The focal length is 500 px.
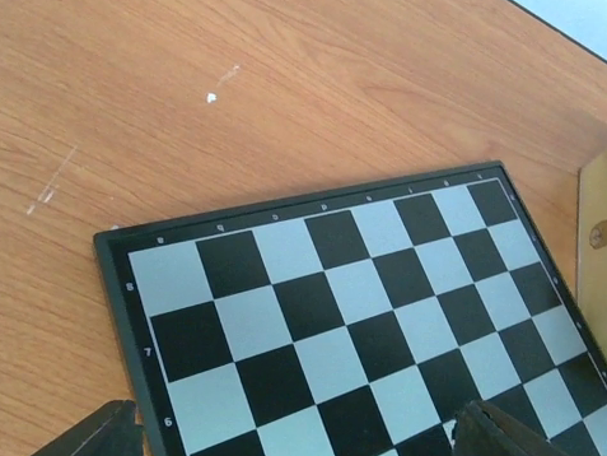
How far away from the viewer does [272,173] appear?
0.997 ft

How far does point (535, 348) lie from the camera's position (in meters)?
0.299

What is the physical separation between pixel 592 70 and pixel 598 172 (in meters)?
0.155

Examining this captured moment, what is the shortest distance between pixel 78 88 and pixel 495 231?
0.271 meters

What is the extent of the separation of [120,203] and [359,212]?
0.439 ft

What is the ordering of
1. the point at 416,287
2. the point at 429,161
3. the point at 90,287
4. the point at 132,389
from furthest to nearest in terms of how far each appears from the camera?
the point at 429,161
the point at 416,287
the point at 90,287
the point at 132,389

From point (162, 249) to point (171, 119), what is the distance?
0.092m

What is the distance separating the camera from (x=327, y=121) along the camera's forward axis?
33.9cm

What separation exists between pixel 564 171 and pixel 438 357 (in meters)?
0.229

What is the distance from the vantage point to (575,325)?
12.62 inches

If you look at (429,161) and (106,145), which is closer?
(106,145)

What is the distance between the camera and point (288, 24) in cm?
36.6

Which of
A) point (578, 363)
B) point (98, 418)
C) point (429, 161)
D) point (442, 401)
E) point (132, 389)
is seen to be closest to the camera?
point (98, 418)

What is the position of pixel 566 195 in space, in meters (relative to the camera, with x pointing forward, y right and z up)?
(0.399, 0.209, 0.026)

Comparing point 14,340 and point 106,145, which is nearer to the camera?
point 14,340

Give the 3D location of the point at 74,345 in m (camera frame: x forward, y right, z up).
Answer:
(0.222, -0.105, -0.054)

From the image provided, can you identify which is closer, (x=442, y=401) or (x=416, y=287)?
(x=442, y=401)

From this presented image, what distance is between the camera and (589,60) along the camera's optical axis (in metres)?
0.501

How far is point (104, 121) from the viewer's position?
0.912ft

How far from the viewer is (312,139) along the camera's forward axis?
0.327 metres

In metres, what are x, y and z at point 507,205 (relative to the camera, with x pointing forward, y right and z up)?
(0.345, 0.140, 0.015)

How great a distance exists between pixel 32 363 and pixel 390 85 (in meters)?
0.297

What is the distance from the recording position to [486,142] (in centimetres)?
39.1
